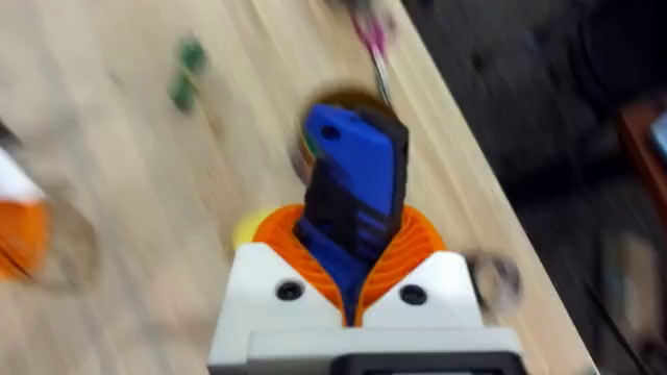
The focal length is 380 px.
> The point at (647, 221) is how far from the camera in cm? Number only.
205.8
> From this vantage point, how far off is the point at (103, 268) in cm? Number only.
42.7
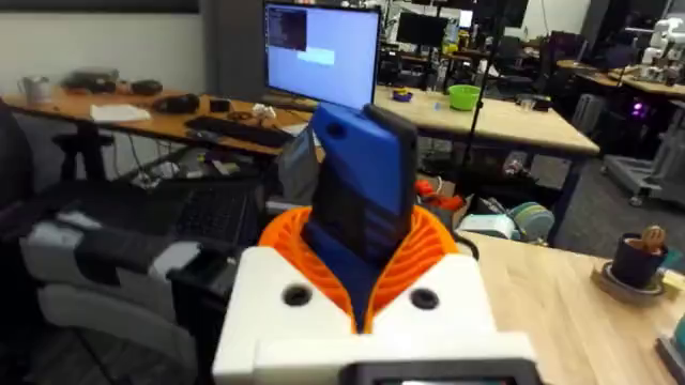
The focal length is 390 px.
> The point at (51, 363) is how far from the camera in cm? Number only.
157.2
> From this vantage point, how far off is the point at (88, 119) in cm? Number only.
165.3
